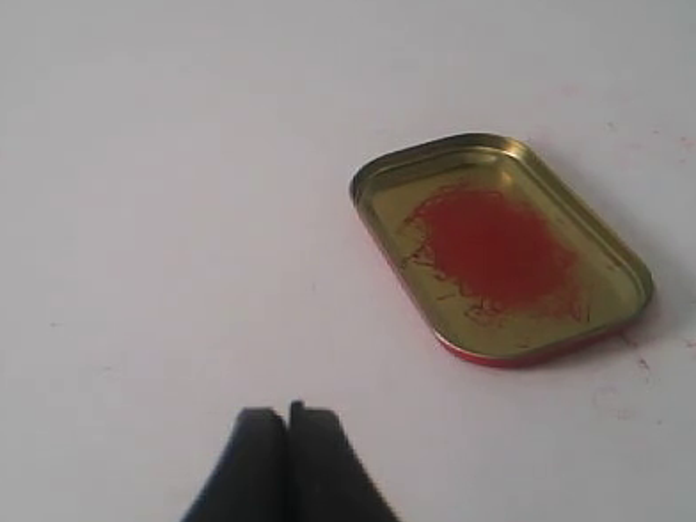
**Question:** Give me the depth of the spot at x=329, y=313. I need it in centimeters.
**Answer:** Roughly 38.2 cm.

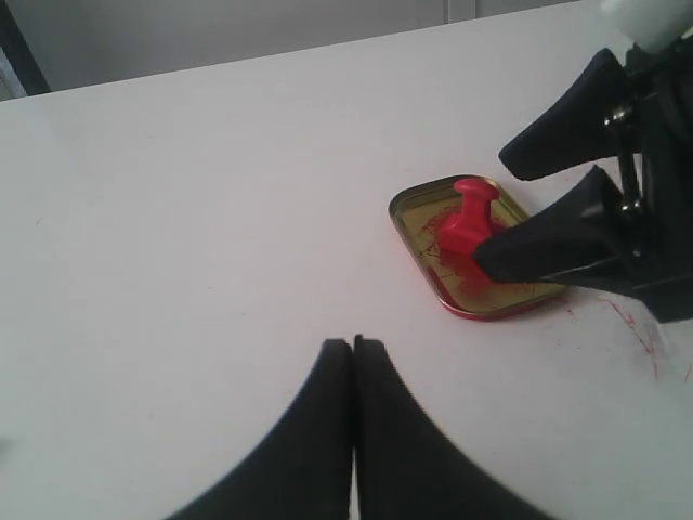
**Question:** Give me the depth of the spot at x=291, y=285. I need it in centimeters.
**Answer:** Roughly 38.7 cm.

